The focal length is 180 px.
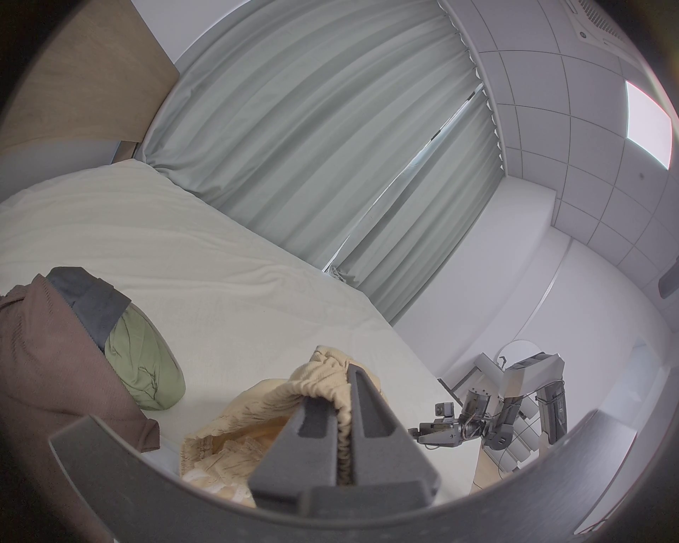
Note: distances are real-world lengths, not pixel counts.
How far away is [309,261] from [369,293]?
80.2 centimetres

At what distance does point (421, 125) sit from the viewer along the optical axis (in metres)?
1.114

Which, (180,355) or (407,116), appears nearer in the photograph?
(180,355)

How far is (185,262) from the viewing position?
392 mm

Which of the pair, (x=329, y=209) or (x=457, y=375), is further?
(x=457, y=375)

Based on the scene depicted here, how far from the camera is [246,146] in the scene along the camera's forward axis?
0.784 metres

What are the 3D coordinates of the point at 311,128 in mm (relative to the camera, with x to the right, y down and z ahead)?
(-156, -817, 875)

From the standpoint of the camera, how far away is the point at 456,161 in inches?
53.93

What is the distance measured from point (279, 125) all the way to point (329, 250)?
883mm

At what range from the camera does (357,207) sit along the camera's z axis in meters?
1.270

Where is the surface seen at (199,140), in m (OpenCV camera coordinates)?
(-0.714, -0.669, 0.663)

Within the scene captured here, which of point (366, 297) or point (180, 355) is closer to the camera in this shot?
point (180, 355)

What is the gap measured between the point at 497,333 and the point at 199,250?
9.240 feet

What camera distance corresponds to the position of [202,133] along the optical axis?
65.1cm

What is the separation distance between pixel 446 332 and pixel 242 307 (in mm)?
2225

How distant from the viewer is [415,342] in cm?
208.7

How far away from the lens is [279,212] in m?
1.074

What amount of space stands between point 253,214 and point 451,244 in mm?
2124

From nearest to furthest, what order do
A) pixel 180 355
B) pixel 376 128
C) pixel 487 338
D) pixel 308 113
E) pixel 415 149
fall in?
pixel 180 355 < pixel 308 113 < pixel 376 128 < pixel 415 149 < pixel 487 338

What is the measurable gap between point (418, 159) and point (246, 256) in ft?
4.673

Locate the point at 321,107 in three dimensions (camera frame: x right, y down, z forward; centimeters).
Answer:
(-10.0, -95.3, 83.8)

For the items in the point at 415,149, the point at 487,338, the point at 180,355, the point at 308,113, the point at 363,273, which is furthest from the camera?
the point at 487,338

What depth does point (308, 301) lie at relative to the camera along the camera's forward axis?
0.767 metres
